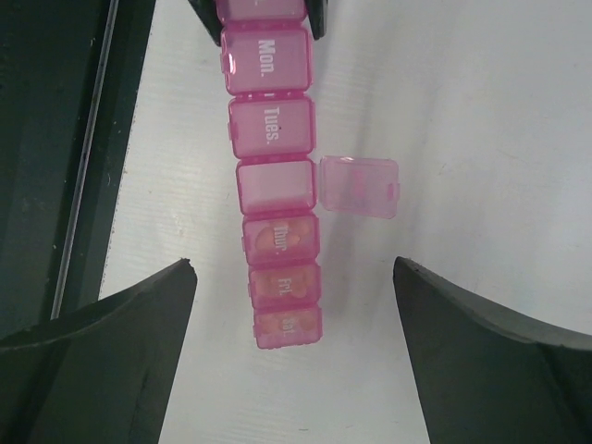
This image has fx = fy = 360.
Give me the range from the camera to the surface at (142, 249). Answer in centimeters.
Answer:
26.2
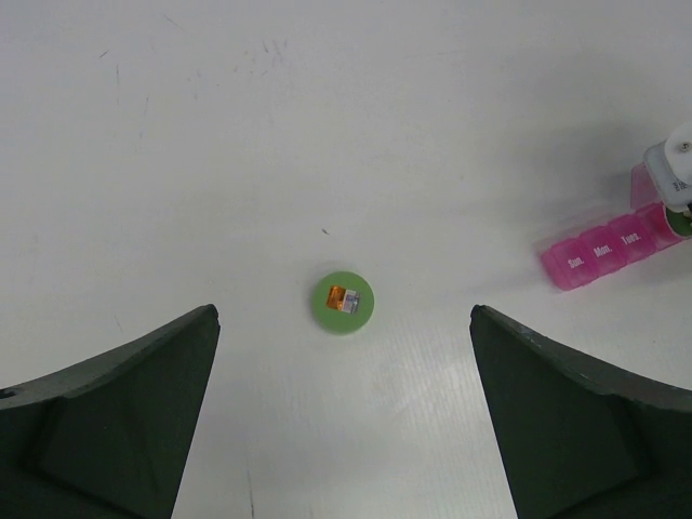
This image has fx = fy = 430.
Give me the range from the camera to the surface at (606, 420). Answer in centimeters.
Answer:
7.2
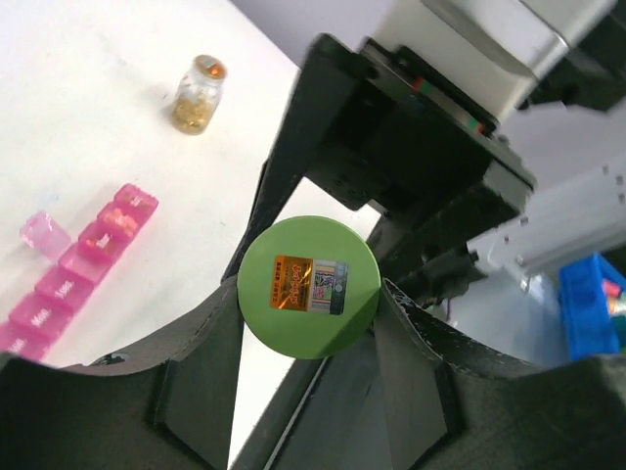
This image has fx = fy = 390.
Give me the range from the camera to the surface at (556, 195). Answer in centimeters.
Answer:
40.1
